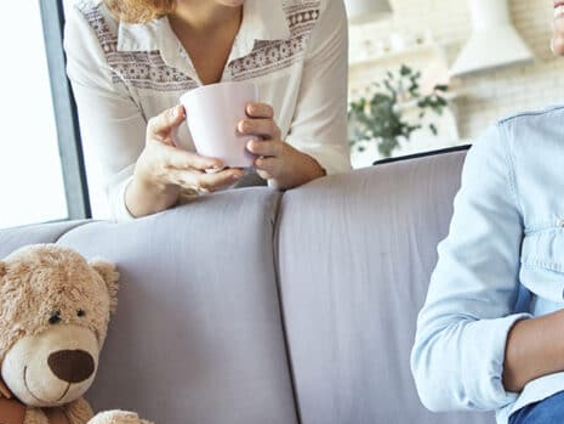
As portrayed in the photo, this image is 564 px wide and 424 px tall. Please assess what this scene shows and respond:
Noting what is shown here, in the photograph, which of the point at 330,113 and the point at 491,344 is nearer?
the point at 491,344

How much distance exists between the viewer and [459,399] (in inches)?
49.3

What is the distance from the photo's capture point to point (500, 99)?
32.1 feet

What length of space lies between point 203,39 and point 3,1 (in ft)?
4.31

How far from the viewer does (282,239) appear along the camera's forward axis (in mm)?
1817

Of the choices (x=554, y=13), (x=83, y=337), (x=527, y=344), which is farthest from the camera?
(x=83, y=337)

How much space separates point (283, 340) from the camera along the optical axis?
1794 mm

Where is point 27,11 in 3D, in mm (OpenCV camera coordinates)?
(-678, -537, 3065)

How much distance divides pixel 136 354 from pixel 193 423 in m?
0.15

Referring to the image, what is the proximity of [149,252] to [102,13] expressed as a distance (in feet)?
1.37

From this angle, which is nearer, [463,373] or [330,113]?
[463,373]

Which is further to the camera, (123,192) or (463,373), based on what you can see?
(123,192)

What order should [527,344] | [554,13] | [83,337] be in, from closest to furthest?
1. [527,344]
2. [554,13]
3. [83,337]

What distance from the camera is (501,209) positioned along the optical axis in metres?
1.36

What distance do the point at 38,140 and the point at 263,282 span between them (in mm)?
1493

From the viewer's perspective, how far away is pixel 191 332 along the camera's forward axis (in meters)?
1.81

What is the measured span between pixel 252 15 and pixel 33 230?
0.54m

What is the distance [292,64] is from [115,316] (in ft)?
1.70

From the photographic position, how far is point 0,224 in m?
3.21

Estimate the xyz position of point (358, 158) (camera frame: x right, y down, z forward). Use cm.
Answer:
(60, -42, 877)

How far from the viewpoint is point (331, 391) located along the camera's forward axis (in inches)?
68.6

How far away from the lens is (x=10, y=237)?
6.55 ft

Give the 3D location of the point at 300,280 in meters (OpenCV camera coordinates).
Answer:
(0.03, 0.11, 1.78)
